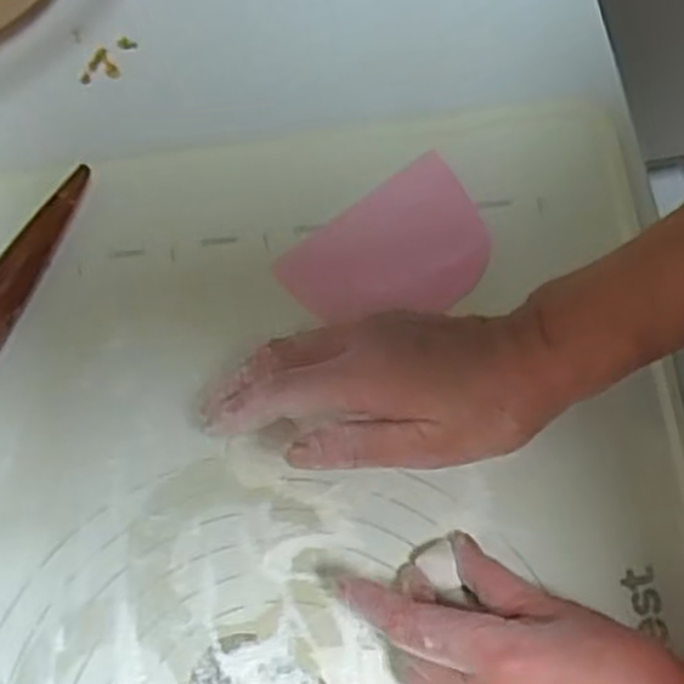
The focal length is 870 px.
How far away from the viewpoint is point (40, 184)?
1.559 feet

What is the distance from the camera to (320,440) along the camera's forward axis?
349 millimetres

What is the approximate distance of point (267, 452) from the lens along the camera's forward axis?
0.432 meters

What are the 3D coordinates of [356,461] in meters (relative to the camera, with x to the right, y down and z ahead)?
(0.006, 0.048, 0.350)

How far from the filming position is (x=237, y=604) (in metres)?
0.415

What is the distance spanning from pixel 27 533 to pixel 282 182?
8.87 inches

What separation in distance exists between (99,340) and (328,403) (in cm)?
15.8

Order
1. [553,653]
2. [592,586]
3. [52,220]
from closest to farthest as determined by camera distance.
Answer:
[553,653] < [592,586] < [52,220]

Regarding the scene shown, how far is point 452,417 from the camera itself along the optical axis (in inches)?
13.61

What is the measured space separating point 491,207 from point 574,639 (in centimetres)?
23.7

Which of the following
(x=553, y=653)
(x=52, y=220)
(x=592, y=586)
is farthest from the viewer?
(x=52, y=220)

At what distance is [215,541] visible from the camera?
0.425m

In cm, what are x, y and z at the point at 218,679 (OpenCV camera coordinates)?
(-5.9, 16.0, 40.4)

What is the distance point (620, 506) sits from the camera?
425 mm

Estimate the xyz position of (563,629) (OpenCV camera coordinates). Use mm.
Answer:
(90, 117, 345)

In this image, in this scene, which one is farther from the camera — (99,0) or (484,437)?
(99,0)

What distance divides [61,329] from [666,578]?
327 mm

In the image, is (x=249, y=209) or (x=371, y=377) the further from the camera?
(x=249, y=209)

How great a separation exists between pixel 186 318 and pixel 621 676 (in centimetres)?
27.5

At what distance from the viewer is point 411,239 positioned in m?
0.477

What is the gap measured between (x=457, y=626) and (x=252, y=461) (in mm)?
142

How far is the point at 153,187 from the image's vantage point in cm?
47.7
